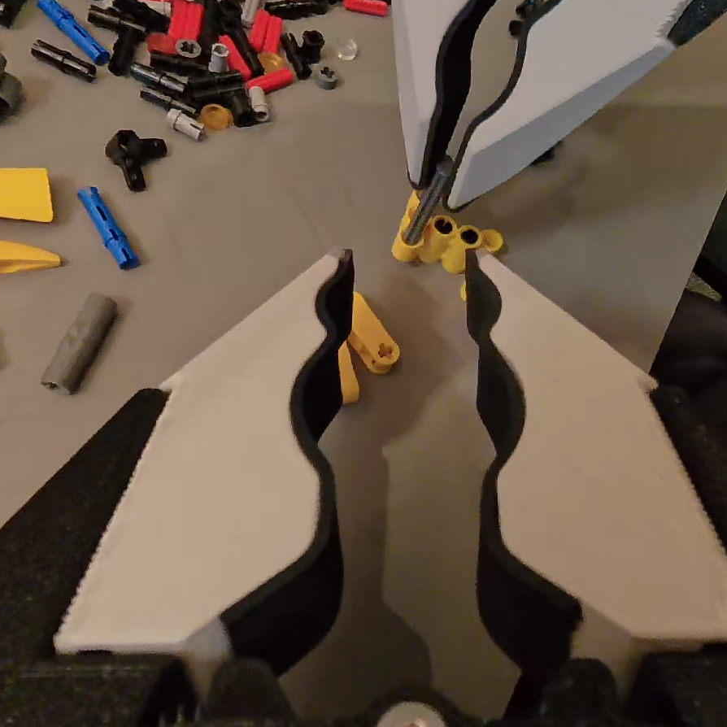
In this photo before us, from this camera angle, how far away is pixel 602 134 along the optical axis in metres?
0.243

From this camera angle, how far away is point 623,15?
0.109 meters

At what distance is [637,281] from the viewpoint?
0.722ft

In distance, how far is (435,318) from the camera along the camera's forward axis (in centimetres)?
19.1

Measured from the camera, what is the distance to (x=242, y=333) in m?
0.108

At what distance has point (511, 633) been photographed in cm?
7.6

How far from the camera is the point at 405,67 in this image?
0.140 m

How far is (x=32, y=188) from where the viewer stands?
6.49 inches

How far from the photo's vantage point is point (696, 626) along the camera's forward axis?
6.4cm
